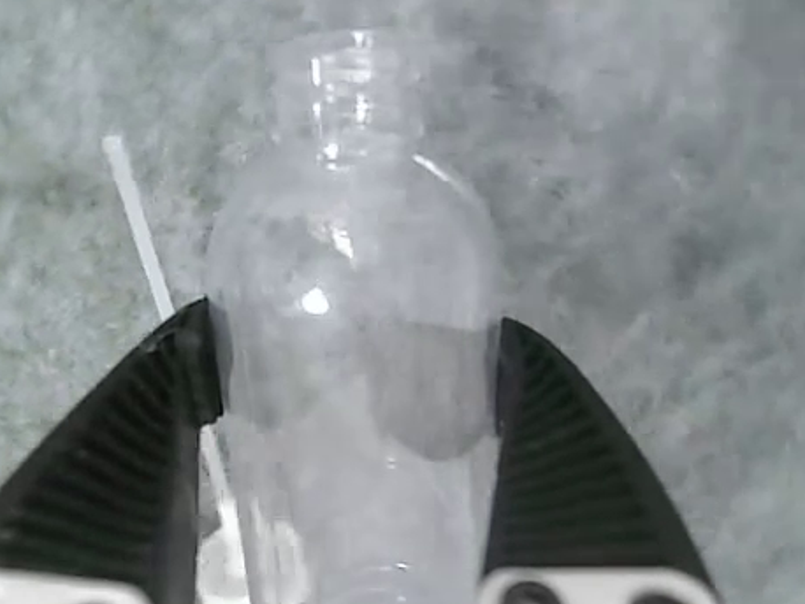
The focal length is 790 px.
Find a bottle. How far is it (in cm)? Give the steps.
Pixel: (355, 271)
Edges: (215, 330), (496, 330)
Size in pixels = 496 - 215 = 281 px
Physical size ~ 4.7 cm
Depth = focal length * physical size / size in pixels = 790 * 4.7 / 281 = 13.2 cm
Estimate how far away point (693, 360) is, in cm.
18.8
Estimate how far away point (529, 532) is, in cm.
8.9
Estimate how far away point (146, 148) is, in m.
0.16
